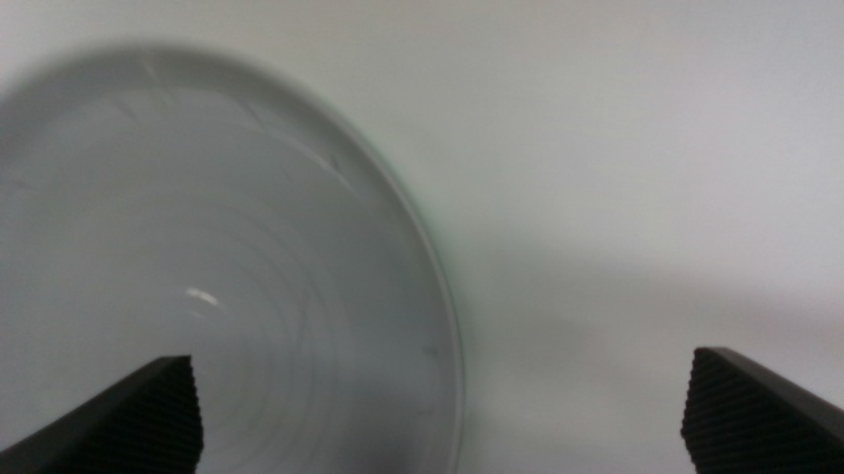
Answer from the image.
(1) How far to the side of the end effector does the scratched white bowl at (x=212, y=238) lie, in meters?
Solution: 0.07 m left.
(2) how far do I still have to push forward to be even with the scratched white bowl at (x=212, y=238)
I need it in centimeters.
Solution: 6 cm.
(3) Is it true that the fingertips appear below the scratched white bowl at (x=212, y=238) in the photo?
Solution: Yes.
